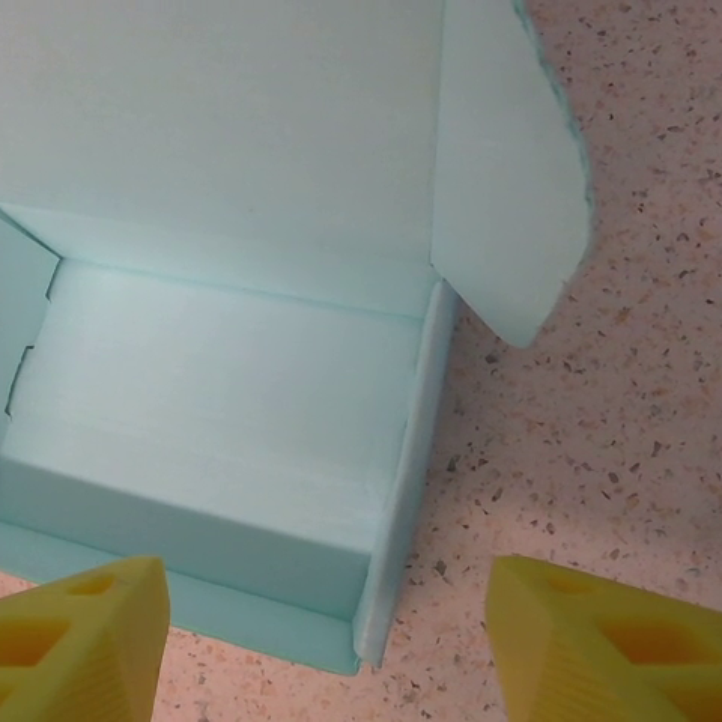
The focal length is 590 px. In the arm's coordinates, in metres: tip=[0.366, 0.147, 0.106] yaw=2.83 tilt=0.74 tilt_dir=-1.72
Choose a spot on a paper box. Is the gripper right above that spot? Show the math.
Paper box: at (212, 391)
Spot straight below the gripper: (371, 557)
Error right in the image ≈ -0.053 m
Error up in the image ≈ 0.054 m
Image right, in the arm's axes = (cos(yaw), sin(yaw)) = (cos(2.83), sin(2.83)) = (-0.952, 0.307)
Image up, in the arm's axes = (-sin(yaw), cos(yaw)) = (-0.307, -0.952)
Move = error right * image right + error up * image up = -0.053 * (-0.952, 0.307) + 0.054 * (-0.307, -0.952) = (0.034, -0.068) m
Target = tip + move = (0.366, 0.147) + (0.034, -0.068) = (0.400, 0.079) m
Length of the move = sqrt(0.034^2 + (-0.068)^2) = 0.076 m
Lined up (within 0.02 m)? 0.076 >= 0.02, so no
